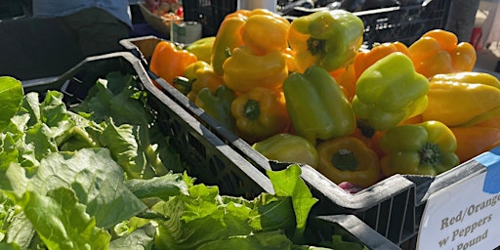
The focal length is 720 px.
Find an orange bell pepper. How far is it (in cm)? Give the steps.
Pixel: (441, 54)
Edge pixels: (409, 51), (476, 56)
Size in pixels = sqrt((476 - 409)**2 + (56 - 51)**2) = 67 px
Real size ~ 9.8 cm
Distance = focal length * real size / size in pixels = 720 * 9.8 / 67 = 105.3 cm
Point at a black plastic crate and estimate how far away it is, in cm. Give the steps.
Pixel: (172, 122)
Edge pixels: (72, 67), (271, 192)
Size in pixels = sqrt((271 - 72)**2 + (192 - 67)**2) = 235 px
Real size ~ 31.0 cm
Distance = focal length * real size / size in pixels = 720 * 31.0 / 235 = 95.0 cm
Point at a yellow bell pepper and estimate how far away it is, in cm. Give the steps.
Pixel: (325, 39)
Edge pixels: (290, 47), (362, 30)
Size in pixels = sqrt((362 - 290)**2 + (47 - 30)**2) = 74 px
Real size ~ 10.3 cm
Distance = focal length * real size / size in pixels = 720 * 10.3 / 74 = 100.2 cm
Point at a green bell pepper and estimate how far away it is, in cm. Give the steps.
Pixel: (418, 149)
Edge pixels: (384, 152), (456, 145)
Size in pixels = sqrt((456 - 384)**2 + (152 - 145)**2) = 72 px
Real size ~ 9.2 cm
Distance = focal length * real size / size in pixels = 720 * 9.2 / 72 = 92.0 cm
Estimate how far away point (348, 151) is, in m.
0.922
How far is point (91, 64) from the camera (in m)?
1.151
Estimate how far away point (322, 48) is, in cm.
99.7
